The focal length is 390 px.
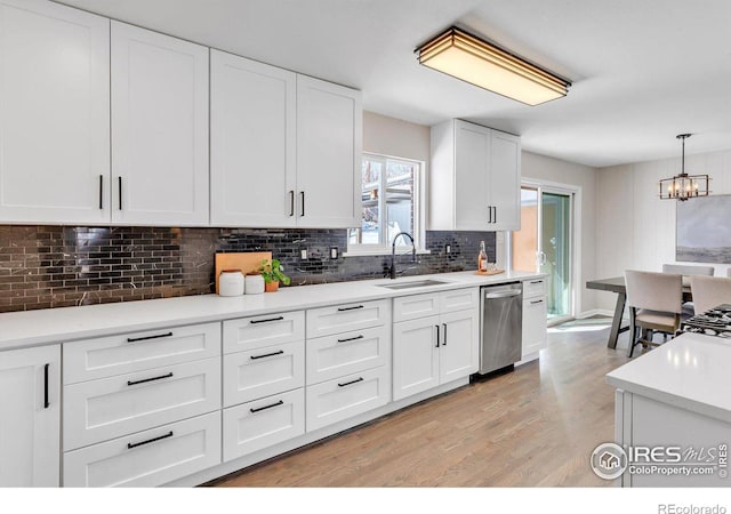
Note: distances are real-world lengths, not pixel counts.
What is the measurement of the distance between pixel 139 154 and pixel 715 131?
515 cm

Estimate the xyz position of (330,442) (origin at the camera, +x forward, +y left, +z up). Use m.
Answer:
(2.38, 0.21, -1.13)

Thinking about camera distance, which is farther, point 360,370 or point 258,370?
point 360,370

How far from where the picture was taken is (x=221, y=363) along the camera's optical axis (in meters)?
1.96

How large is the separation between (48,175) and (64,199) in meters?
0.12

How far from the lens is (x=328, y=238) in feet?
10.3

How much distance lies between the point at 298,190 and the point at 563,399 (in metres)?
2.52

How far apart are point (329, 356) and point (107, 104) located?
1.77m

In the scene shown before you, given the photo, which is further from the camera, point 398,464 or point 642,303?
point 642,303

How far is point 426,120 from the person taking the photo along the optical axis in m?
3.59

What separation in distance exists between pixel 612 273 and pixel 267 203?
559 centimetres

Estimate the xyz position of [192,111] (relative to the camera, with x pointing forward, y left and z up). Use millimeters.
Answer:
(2164, 959, 807)

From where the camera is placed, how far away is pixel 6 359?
4.83 ft

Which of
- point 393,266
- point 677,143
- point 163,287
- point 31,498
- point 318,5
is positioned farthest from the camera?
point 677,143

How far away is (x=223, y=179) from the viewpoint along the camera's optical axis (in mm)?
2279

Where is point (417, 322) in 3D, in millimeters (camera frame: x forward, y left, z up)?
(2822, -376, -475)

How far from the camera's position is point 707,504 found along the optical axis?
0.57m

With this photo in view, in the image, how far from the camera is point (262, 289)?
2557 mm

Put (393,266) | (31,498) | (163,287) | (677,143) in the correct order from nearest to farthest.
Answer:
(31,498)
(163,287)
(393,266)
(677,143)

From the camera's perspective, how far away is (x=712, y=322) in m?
1.61

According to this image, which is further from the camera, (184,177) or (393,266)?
(393,266)

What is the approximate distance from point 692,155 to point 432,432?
5.26 meters

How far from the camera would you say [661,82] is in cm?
272
